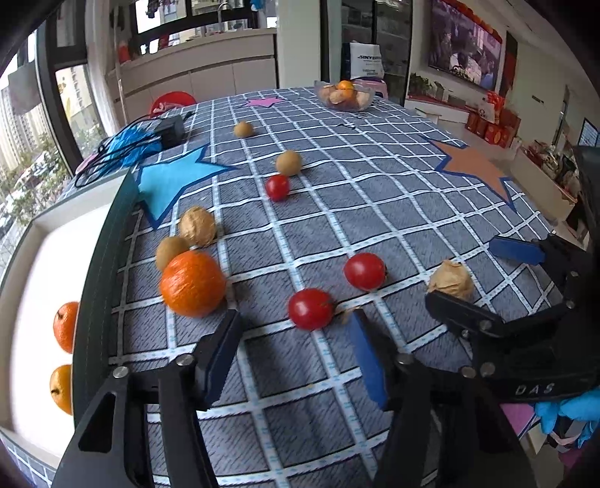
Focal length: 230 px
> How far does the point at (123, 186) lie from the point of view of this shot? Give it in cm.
18.0
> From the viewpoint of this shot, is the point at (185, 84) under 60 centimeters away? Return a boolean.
false
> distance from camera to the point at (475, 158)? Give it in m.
0.261
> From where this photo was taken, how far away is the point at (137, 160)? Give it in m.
0.275
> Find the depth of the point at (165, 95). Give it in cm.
93.0
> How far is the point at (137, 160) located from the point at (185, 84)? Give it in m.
1.315
